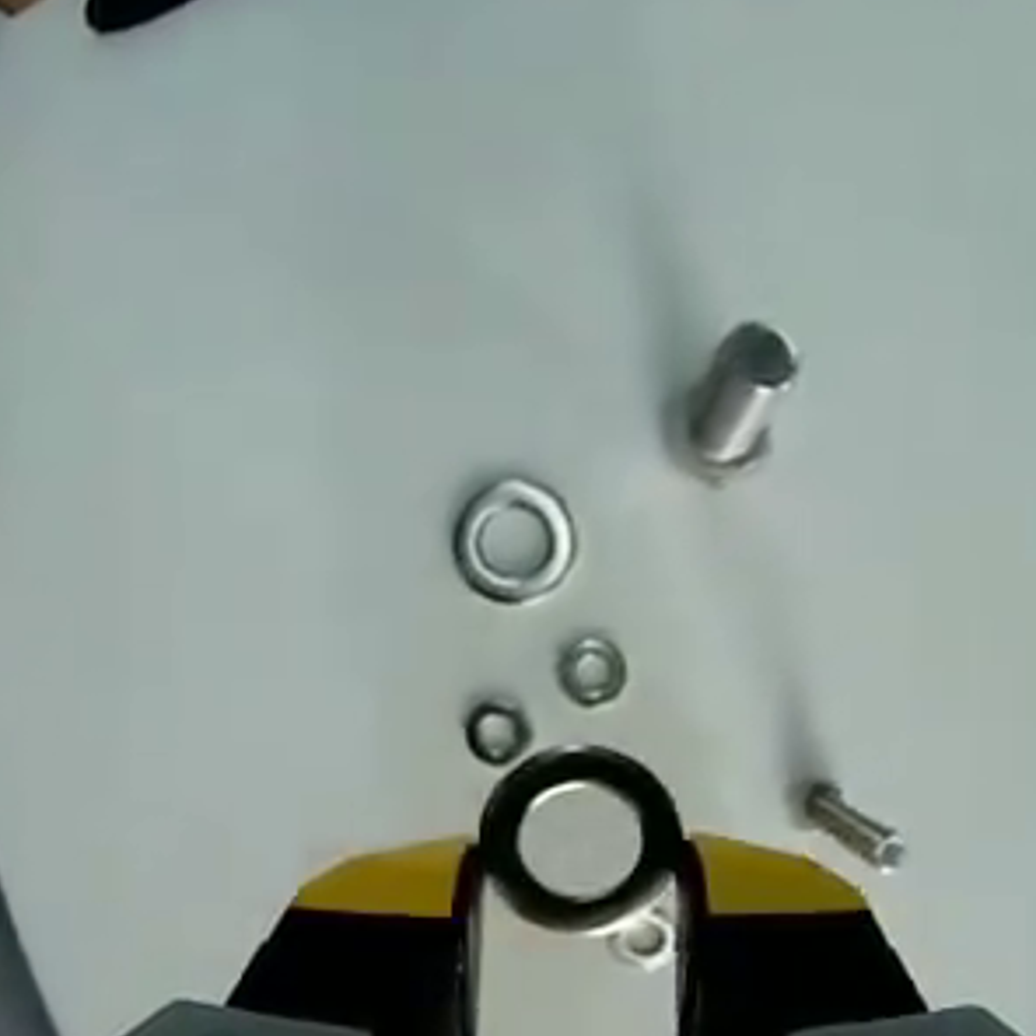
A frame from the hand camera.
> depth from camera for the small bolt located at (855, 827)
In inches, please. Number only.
6
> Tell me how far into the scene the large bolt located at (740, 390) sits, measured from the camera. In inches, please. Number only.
7
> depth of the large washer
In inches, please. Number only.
9
